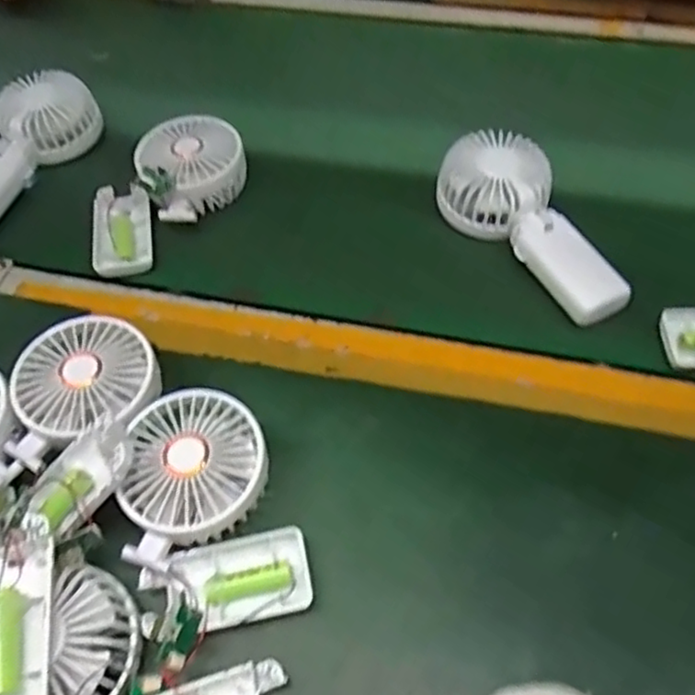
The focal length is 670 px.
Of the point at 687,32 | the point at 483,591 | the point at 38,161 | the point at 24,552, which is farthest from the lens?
the point at 687,32

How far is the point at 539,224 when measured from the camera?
0.502 m

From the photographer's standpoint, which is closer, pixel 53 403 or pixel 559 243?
pixel 53 403

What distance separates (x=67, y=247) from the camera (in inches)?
23.80

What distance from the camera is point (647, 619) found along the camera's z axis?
0.376 m

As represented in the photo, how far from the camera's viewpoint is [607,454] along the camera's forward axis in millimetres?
414

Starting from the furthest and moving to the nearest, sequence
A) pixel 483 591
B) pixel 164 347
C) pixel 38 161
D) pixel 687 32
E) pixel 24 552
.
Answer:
pixel 687 32 → pixel 38 161 → pixel 164 347 → pixel 483 591 → pixel 24 552

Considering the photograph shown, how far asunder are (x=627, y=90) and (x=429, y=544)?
48.8 cm

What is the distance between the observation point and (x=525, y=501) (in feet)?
1.333

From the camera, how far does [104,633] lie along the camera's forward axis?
35.7 cm

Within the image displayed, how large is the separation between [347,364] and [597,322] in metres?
0.182

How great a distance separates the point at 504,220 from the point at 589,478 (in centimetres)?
21.0

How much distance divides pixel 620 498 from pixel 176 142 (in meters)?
0.431

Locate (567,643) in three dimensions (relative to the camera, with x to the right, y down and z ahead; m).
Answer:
(0.121, 0.163, 0.371)

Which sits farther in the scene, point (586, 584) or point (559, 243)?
point (559, 243)

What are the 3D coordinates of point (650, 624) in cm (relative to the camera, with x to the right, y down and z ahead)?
(16.8, 15.4, 37.4)

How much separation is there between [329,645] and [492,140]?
386 millimetres

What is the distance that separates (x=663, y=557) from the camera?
0.392 m

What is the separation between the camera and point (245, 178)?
22.91 inches

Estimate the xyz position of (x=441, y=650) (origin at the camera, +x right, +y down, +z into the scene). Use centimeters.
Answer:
(5.2, 16.7, 37.1)

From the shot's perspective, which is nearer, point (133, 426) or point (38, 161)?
point (133, 426)

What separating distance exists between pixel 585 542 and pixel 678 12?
1.953 feet

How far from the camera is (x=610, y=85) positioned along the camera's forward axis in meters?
0.644
